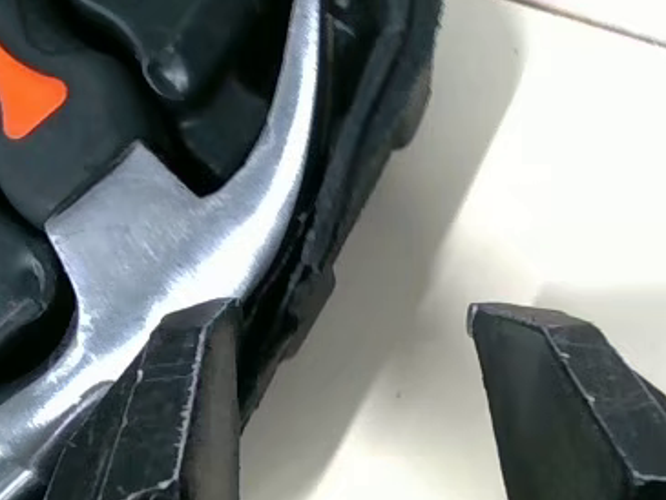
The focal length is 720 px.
**Distance of the spot at pixel [218, 354] from the lens, in cm? Answer in JSON.**
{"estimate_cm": 10.2}

**depth of the spot at pixel [322, 285]
Answer in cm. Answer in JSON.**
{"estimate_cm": 12.3}

**Give the 3D distance separating the spot at pixel [218, 354] and the spot at pixel [322, 285]. Answer in cm. Answer in JSON.**
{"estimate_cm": 2.7}

**Based on this photo, what's the distance between the spot at pixel [502, 458] and the spot at pixel [482, 225], in cm? Answer in JSON.**
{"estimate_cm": 4.0}

**Depth to the spot at pixel [482, 225], please. Answer in cm. Answer in JSON.**
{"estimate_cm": 12.8}

**How far does the spot at pixel [219, 201] sit from the spot at pixel [72, 26], in cm? Answer in JSON.**
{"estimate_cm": 4.6}

